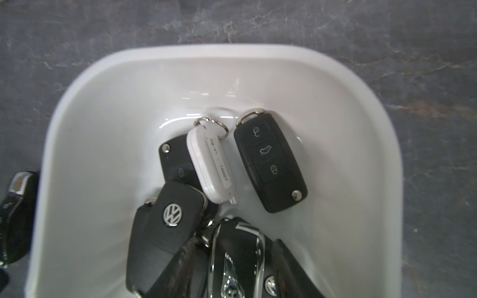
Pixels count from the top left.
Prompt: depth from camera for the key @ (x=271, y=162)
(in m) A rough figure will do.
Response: about 0.11 meters

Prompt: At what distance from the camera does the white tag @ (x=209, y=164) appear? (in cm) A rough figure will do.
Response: about 11 centimeters

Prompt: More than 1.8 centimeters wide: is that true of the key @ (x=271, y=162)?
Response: yes

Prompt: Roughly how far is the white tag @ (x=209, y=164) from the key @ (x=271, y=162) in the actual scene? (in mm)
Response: about 42 millimeters

